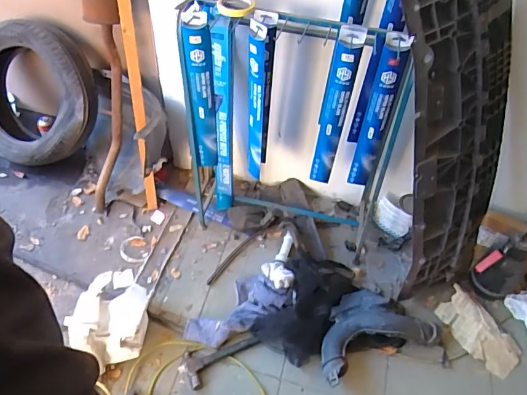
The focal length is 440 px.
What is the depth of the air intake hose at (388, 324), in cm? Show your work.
Edge pixels: (322, 373), (437, 325)
True span ≈ 39.1 cm
Span in the image = sqrt((437 - 322)^2 + (373 - 325)^2) = 125 px
Depth = focal length * true span / span in the image = 440 * 39.1 / 125 = 137.6 cm
